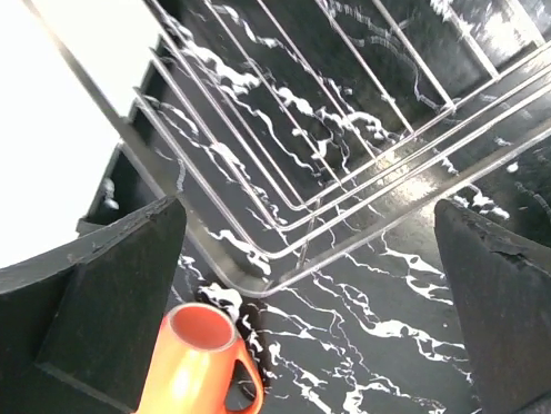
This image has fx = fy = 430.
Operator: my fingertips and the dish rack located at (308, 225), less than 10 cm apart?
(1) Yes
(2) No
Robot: 2
